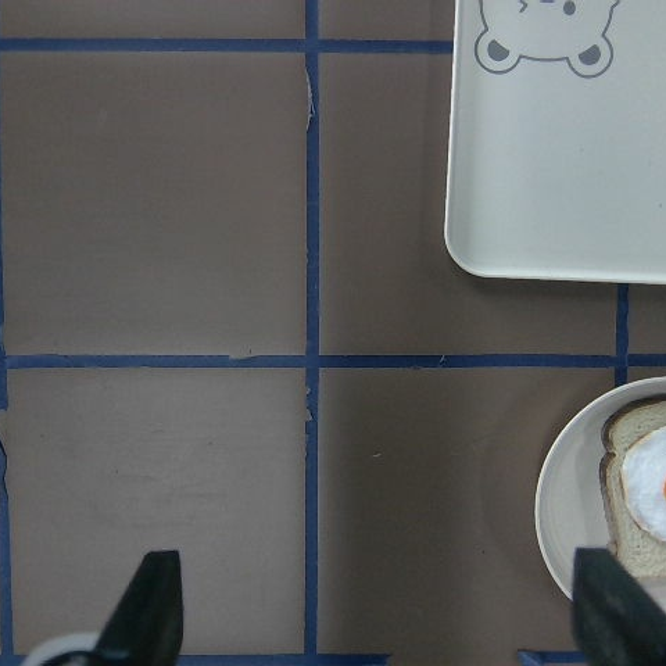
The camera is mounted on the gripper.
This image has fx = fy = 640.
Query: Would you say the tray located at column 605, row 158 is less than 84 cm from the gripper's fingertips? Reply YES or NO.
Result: YES
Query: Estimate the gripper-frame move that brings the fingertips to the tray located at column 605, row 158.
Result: right by 20.0 cm, up by 15.3 cm, forward by 34.8 cm
